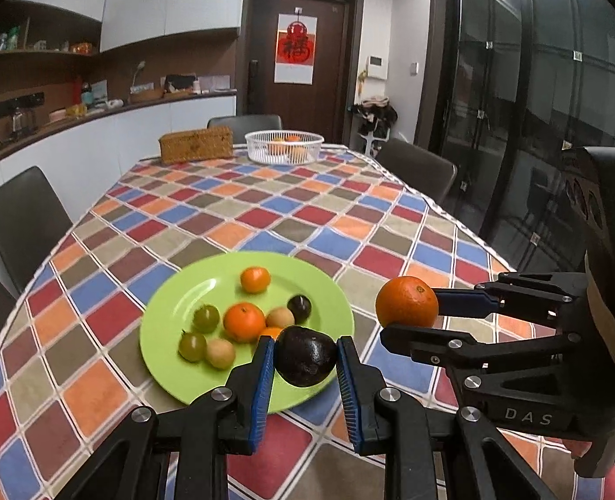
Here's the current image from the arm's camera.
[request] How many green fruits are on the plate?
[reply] Two
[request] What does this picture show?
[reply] Two black grippers each hold a piece of round fruit near a plate of fruit on a table with a colourful checked cloth, with a kitchen counter and a door in the background.
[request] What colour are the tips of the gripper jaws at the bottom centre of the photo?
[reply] The tips of those gripper jaws are blue.
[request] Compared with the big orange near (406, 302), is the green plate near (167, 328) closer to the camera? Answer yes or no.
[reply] No.
